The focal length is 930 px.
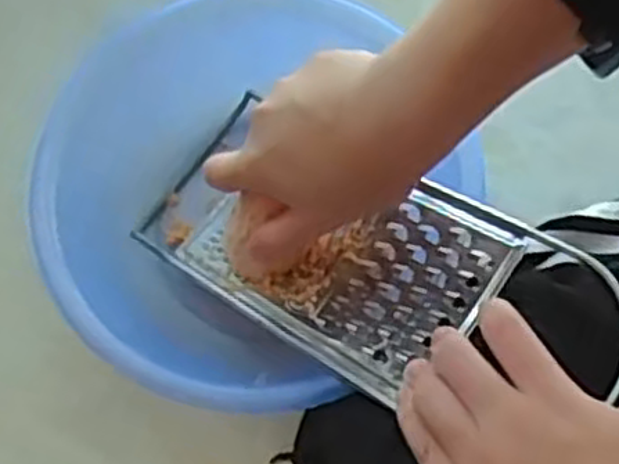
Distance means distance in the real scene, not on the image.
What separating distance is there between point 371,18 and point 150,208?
0.169 m

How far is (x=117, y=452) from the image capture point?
51.4 centimetres

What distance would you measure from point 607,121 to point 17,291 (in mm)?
360

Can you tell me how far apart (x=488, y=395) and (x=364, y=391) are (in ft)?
0.265

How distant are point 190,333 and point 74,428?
0.267 ft

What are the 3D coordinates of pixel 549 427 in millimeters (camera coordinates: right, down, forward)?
(93, 76, 354)

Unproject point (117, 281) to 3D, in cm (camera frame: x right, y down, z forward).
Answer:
(-10.2, 2.7, 51.1)

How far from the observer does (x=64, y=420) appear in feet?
1.712

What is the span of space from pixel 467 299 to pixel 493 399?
0.082 metres

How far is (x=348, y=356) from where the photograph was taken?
449mm

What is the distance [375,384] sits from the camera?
17.04 inches

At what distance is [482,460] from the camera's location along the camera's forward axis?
35.9 centimetres

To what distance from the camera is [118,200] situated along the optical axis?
54.2 cm

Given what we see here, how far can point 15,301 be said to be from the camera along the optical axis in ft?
1.770

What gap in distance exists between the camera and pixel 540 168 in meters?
0.549

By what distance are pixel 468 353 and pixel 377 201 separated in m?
0.081

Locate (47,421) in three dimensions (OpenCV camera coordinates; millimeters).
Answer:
(-141, 103, 523)

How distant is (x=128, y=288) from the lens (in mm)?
512

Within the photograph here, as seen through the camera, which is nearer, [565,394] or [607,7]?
[607,7]
